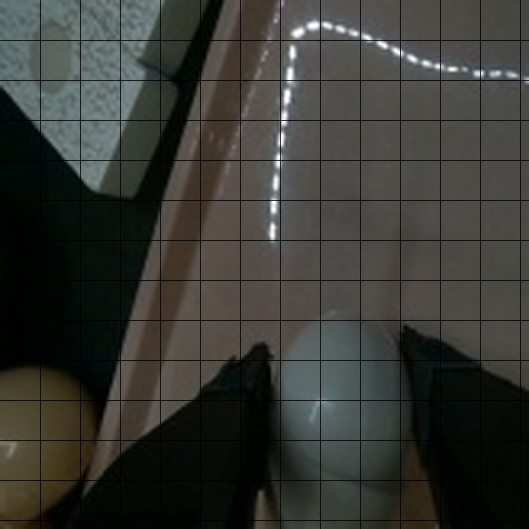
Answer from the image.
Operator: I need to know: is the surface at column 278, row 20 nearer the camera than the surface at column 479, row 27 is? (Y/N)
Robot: N.
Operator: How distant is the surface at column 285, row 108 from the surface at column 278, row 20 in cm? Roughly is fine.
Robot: 2cm.
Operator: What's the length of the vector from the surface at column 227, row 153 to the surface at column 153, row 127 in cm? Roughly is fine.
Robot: 3cm.
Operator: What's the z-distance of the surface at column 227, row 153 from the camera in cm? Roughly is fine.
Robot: 18cm.
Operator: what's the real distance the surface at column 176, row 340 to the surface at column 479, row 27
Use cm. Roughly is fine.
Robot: 13cm.
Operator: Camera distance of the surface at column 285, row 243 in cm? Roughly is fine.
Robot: 17cm.
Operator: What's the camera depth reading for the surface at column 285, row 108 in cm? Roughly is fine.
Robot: 17cm.
